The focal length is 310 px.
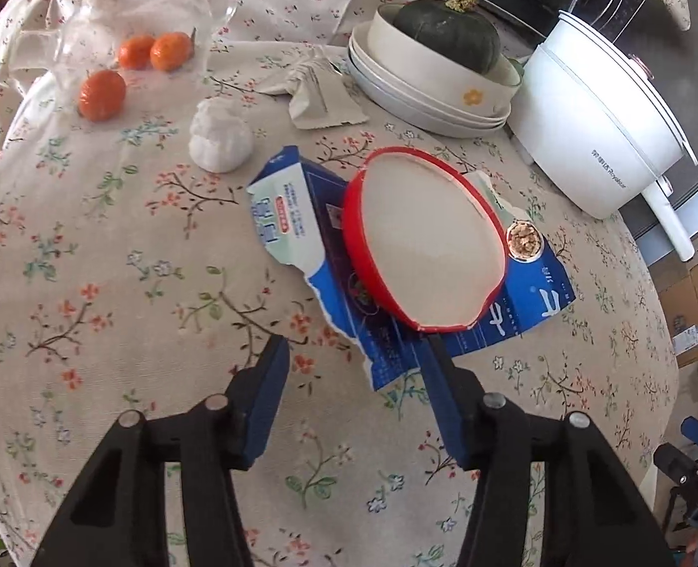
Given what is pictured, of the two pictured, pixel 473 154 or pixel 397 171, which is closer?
pixel 397 171

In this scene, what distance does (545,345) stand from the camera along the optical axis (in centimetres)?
18.7

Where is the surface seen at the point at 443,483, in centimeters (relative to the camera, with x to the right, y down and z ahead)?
(4.9, 10.6, 13.0)

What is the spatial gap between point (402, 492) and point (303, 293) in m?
0.113

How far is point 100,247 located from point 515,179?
33.6 cm

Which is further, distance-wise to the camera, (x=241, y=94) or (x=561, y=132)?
(x=561, y=132)

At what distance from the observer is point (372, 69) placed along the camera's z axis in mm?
205

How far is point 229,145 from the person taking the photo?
0.485ft

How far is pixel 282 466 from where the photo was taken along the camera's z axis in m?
0.115

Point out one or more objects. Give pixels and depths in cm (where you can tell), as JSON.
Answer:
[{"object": "glass jar", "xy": [132, 6]}, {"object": "empty beige wrapper", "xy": [311, 94], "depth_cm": 19.2}, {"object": "crumpled white paper ball", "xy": [220, 137], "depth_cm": 14.4}, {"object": "red-rimmed lid", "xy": [431, 241], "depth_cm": 17.7}, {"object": "flowered table", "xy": [118, 271], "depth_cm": 12.3}]

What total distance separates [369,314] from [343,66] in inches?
9.88

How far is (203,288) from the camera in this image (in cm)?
13.6

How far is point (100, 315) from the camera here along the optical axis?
11.2 cm

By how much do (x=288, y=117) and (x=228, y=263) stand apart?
0.415ft

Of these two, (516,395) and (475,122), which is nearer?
(516,395)

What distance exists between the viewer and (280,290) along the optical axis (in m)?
0.149

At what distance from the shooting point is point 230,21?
243mm

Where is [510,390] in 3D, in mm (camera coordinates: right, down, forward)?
(101, 69, 165)
